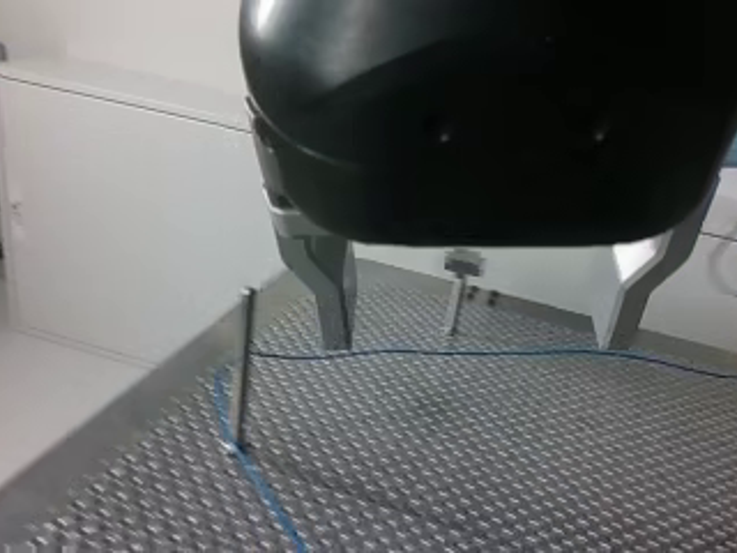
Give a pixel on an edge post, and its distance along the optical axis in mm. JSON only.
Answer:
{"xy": [242, 369], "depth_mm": 581}

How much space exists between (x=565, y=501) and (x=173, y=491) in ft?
1.085

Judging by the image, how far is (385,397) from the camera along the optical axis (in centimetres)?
71.6

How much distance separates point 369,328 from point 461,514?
0.314 meters

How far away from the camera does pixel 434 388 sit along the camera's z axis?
2.437 ft

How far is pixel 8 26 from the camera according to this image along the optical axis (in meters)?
1.952

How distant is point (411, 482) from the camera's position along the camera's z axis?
1.977 feet

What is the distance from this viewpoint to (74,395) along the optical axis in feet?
5.750

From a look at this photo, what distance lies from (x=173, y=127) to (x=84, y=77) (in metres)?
0.298

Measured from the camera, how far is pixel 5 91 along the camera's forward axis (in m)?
1.706

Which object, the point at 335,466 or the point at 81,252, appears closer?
the point at 335,466

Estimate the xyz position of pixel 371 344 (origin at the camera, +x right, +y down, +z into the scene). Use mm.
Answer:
(4, 79, 812)

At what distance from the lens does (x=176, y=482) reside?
0.571 meters

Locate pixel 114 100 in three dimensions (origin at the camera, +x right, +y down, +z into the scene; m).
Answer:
(-0.562, -0.390, 1.625)

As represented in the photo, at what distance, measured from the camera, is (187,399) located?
67.4 centimetres

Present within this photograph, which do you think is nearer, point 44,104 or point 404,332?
point 404,332

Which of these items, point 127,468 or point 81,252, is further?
point 81,252

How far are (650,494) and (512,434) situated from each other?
0.454 feet
